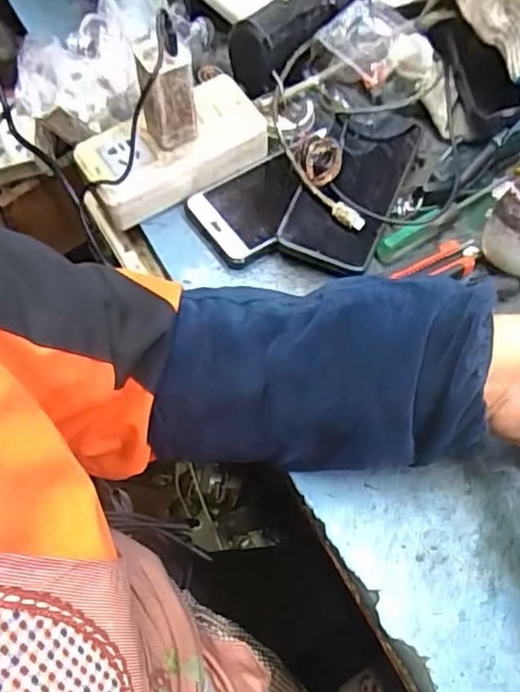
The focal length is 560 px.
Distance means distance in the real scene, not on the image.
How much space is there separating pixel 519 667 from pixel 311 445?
0.653ft

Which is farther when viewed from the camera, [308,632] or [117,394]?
[308,632]

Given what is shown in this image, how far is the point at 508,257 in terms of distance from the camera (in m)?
0.479

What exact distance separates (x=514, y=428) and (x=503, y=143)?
1.011 ft

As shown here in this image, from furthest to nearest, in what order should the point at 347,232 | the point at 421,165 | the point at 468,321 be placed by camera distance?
the point at 421,165 > the point at 347,232 > the point at 468,321

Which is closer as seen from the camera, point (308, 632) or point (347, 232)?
point (347, 232)

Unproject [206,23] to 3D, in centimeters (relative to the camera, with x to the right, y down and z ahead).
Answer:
(-4.7, -26.6, 65.3)

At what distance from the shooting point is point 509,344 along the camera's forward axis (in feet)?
1.130

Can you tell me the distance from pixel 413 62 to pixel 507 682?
0.522 meters

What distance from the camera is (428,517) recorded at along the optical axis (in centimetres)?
37.5

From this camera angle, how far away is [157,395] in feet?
1.182

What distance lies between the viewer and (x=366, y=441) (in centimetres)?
35.3

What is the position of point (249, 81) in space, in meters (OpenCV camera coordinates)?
(-0.007, -0.201, 0.593)

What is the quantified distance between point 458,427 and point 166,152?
1.090ft

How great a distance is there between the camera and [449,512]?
37.8cm

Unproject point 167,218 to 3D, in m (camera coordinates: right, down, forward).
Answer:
(-0.075, -0.086, 0.536)

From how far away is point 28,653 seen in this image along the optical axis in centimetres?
18.3

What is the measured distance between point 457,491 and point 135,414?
22.9 centimetres

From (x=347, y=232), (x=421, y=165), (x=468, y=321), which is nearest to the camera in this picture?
(x=468, y=321)

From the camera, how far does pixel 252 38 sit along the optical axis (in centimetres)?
57.0

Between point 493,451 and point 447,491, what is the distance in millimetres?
50

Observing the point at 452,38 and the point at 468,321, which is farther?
the point at 452,38

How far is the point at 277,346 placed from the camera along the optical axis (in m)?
0.357
